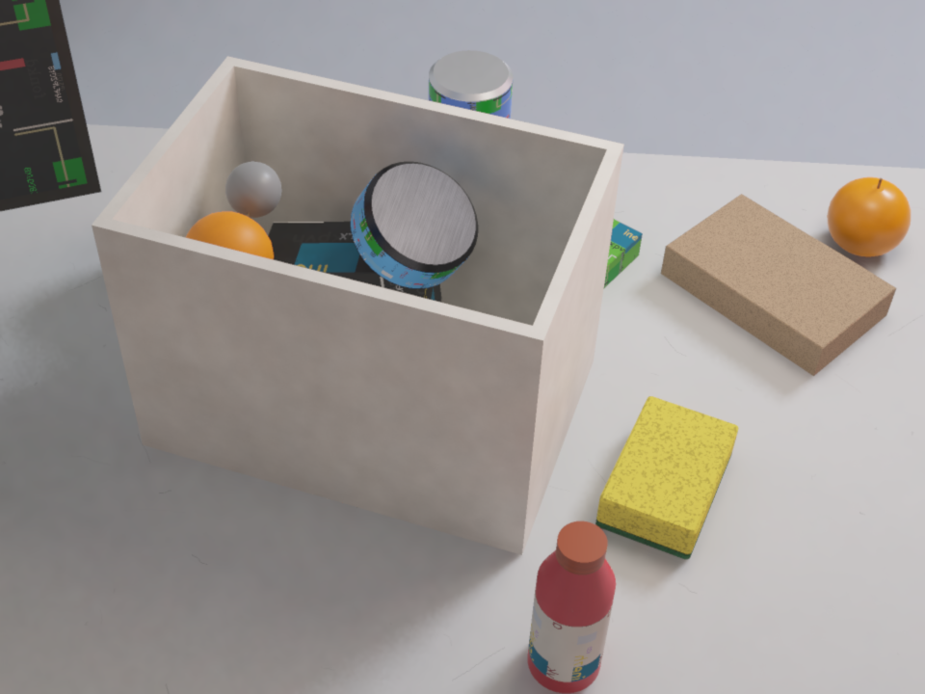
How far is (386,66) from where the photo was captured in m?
2.575

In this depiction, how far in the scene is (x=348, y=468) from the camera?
942mm

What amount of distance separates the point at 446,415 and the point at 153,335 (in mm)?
211

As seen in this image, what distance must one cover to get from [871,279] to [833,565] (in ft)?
0.901

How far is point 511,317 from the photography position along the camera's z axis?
41.75 inches

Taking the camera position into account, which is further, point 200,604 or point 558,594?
point 200,604

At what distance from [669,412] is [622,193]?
0.297 meters

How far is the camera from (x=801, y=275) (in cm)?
110.7

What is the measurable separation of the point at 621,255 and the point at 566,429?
193 millimetres

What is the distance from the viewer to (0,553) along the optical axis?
3.072 ft

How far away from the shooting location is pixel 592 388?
3.472 ft

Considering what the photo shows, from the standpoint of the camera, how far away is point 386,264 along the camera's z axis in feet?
2.946

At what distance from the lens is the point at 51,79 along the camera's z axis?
3.039 feet

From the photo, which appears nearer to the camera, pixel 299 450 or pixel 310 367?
pixel 310 367

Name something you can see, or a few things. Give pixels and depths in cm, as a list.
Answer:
- ball [253, 189]: 93.2 cm
- sponge [667, 477]: 95.6 cm

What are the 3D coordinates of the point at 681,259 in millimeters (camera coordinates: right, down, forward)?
(185, -73, 1122)

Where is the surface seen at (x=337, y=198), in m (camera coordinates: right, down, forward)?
(-0.097, -0.115, 1.031)

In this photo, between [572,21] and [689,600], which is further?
[572,21]
